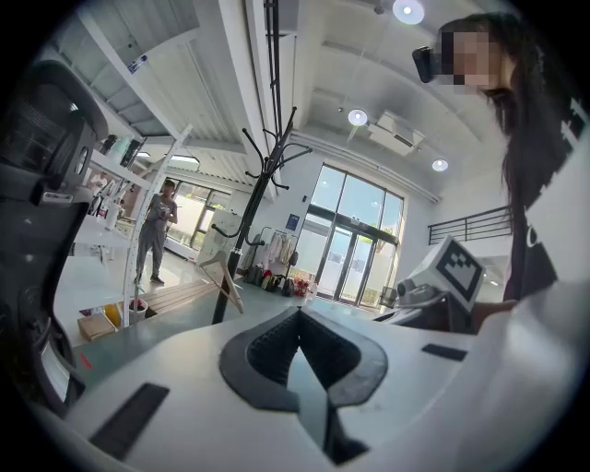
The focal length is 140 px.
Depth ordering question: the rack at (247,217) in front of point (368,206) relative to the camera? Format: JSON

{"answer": true}

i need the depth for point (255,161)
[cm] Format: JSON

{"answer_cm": 230.5}

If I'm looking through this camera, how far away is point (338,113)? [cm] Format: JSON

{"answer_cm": 334.9}

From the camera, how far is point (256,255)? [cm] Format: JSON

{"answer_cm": 361.3}

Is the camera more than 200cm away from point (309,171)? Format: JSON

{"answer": true}

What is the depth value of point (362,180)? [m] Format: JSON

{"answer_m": 4.648}

